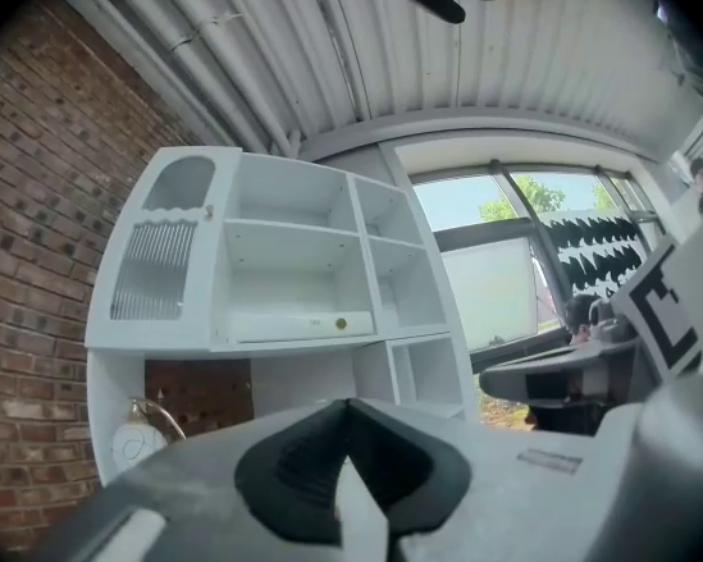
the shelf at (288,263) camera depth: 25 inches.
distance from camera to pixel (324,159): 56 inches.
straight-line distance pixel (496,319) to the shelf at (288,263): 53 inches.
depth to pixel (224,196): 17 inches.
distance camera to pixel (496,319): 45 inches.
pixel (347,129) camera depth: 52 inches.
